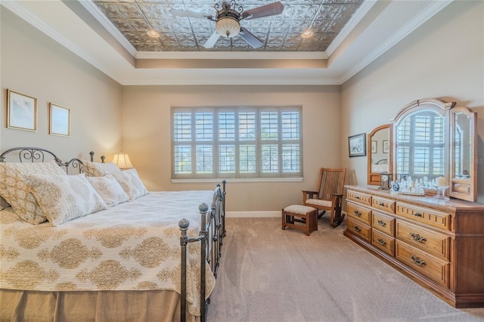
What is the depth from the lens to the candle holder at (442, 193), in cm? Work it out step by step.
Opposite edges: (434, 197), (448, 197)
True size across the view: about 14.6 cm
Apparent size = 448 - 434 = 14 px
Focal length: about 210 px
Distance from the camera = focal length * true size / apparent size = 210 * 14.6 / 14 = 219.0 cm
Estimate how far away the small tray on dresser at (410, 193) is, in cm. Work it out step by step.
Opposite edges: (398, 193), (424, 194)
True size across the view: about 31.5 cm
Apparent size = sqrt((424 - 398)^2 + (194 - 193)^2) = 26 px
Distance from the camera = focal length * true size / apparent size = 210 * 31.5 / 26 = 254.4 cm
